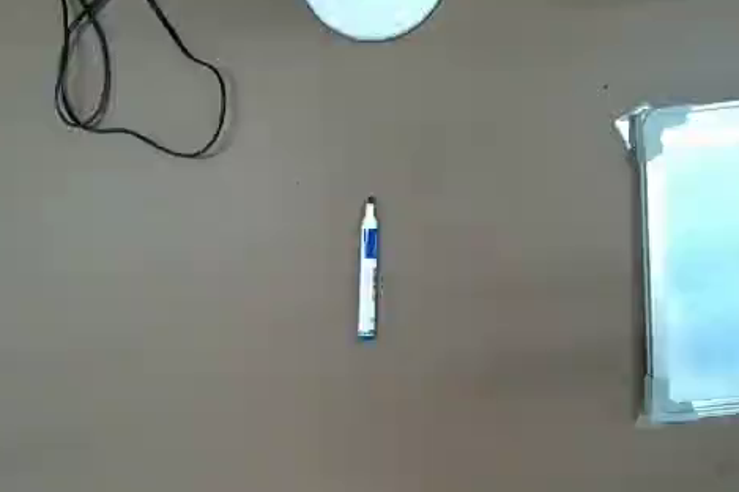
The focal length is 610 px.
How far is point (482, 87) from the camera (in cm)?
56.4
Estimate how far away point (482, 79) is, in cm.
56.3
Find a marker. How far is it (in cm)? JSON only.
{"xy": [369, 270], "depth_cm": 58.7}
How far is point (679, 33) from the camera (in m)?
0.550
